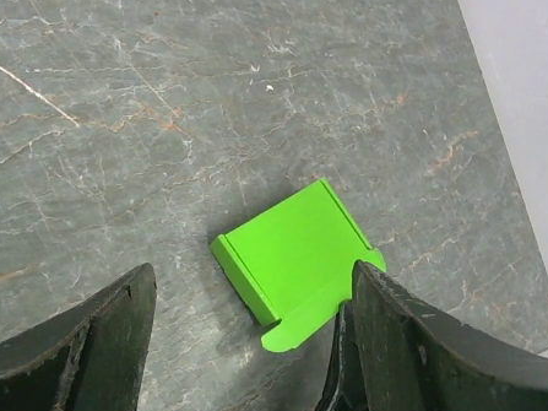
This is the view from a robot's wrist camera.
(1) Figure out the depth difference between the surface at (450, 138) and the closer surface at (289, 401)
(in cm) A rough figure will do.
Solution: ~30 cm
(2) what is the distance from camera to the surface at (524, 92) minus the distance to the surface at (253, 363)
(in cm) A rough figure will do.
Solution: ~43 cm
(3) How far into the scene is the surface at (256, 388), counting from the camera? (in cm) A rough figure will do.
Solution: ~39 cm
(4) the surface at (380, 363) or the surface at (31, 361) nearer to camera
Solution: the surface at (31, 361)
